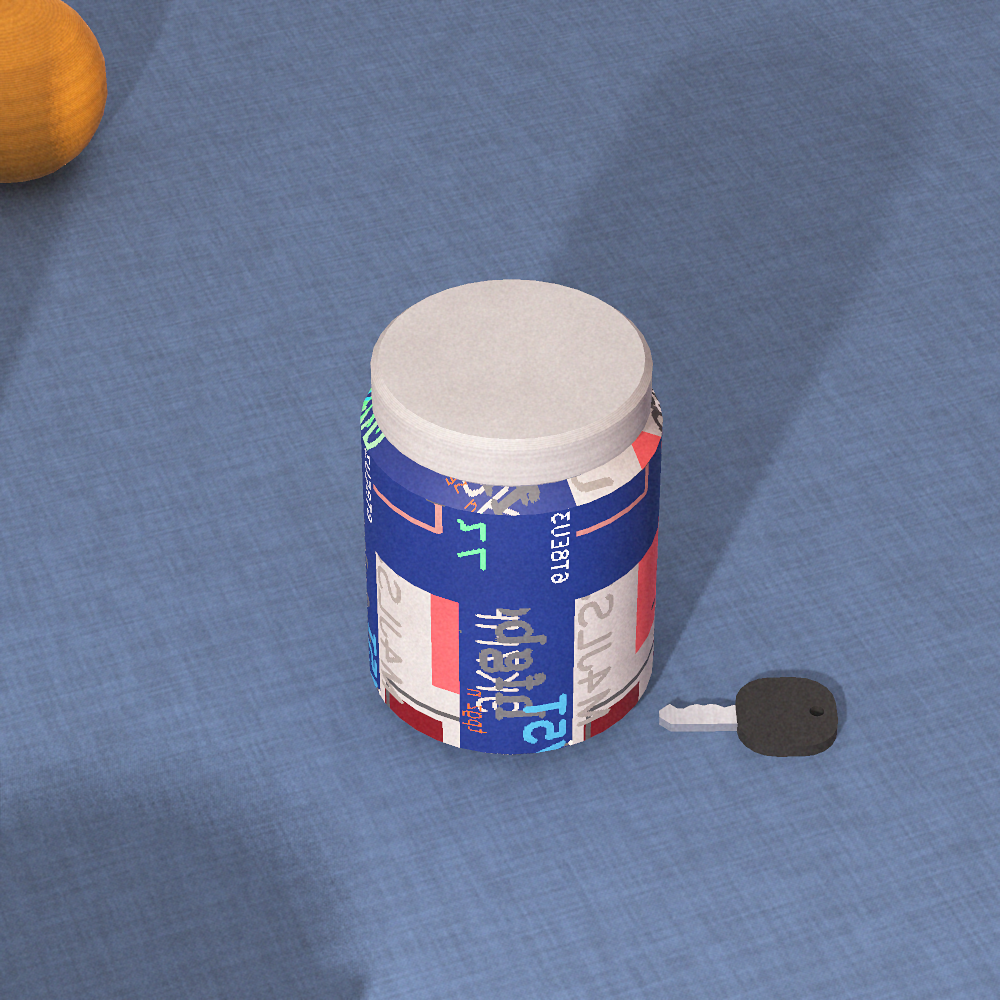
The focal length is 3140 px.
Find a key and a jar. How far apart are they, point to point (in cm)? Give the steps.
Key: at (767, 717), depth ≈ 84.5 cm
Jar: at (511, 515), depth ≈ 77.9 cm
Gap in the image plane ≈ 8.8 cm
Depth gap = 84.5 - 77.9 = 6.6 cm
Distance = √(gap in the image plane² + depth gap²) = √(8.8² + 6.6²) = 11.0 cm
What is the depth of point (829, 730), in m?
0.841
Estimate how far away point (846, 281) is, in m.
1.008
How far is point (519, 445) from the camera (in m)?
0.770
